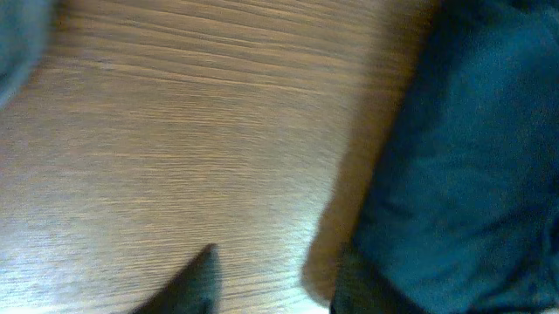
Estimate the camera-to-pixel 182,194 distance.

about 18.2 cm

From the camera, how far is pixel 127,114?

about 16.1 cm

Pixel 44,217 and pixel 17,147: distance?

about 4.3 cm

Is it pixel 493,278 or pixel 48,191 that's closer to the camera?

pixel 48,191

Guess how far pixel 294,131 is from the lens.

about 19.0 cm

